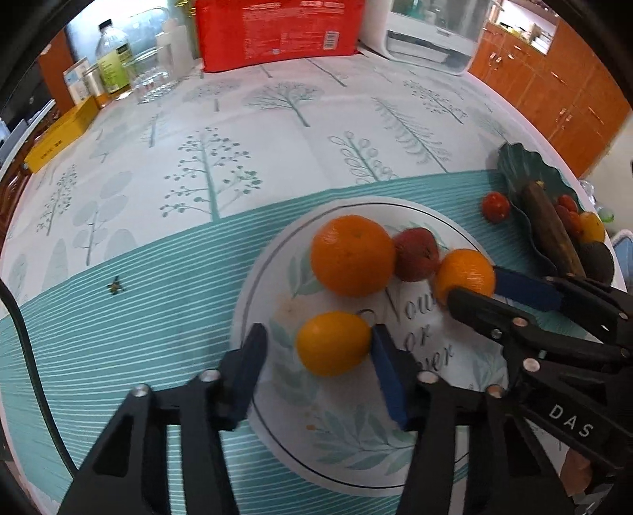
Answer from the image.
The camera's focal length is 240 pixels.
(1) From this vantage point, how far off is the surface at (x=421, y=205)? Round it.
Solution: 18 cm.
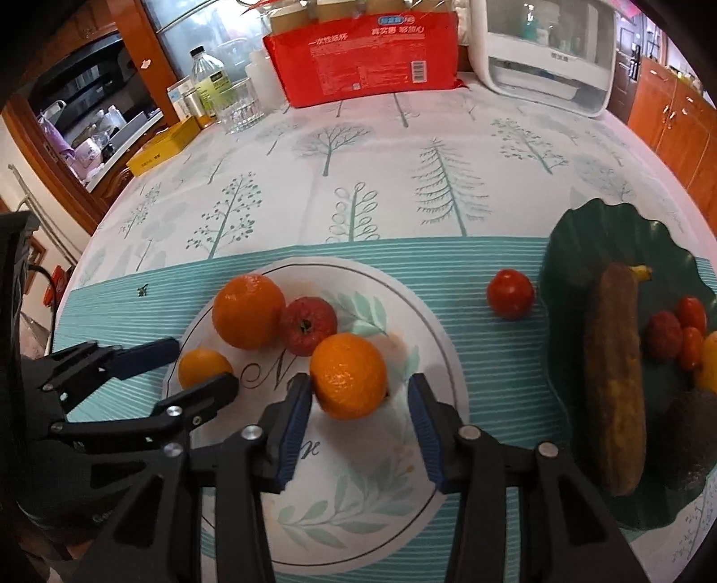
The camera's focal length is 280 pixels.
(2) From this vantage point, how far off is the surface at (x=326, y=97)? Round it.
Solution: 34 cm.
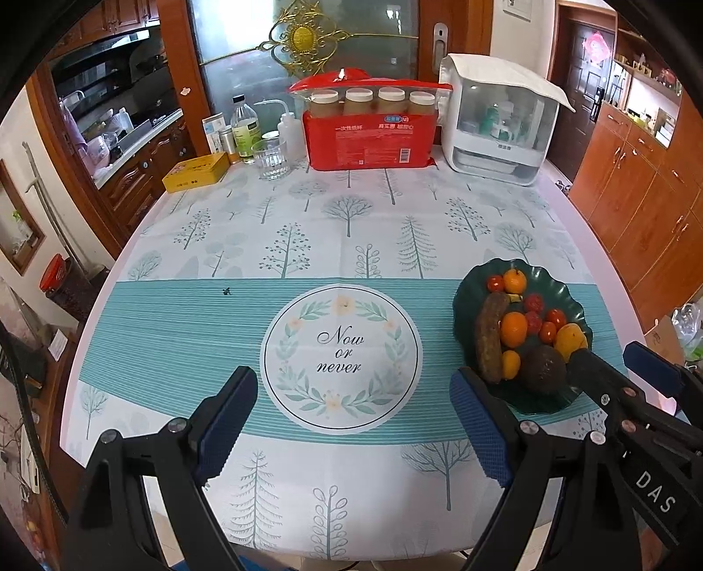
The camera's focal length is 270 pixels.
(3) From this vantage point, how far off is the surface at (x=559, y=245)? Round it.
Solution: 43 cm.
